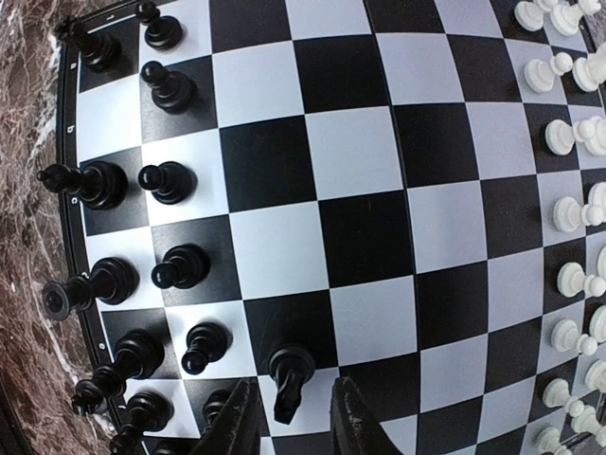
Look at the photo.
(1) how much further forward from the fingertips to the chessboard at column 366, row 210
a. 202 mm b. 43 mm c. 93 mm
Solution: b
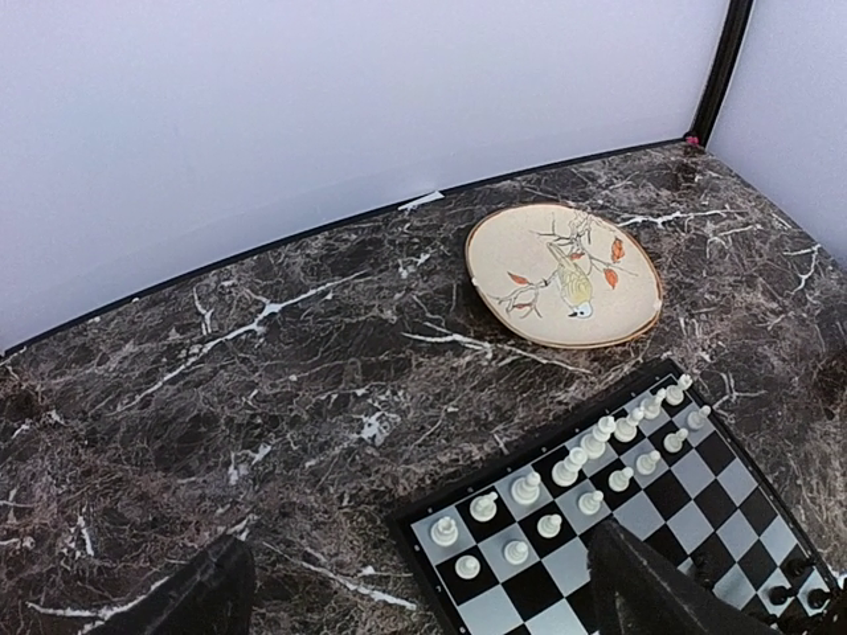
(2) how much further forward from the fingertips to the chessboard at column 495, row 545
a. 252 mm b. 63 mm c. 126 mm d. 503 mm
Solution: c
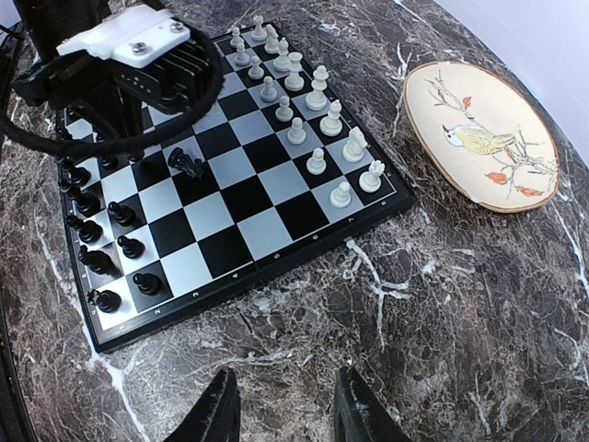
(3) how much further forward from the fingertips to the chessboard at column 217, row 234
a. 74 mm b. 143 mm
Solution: b
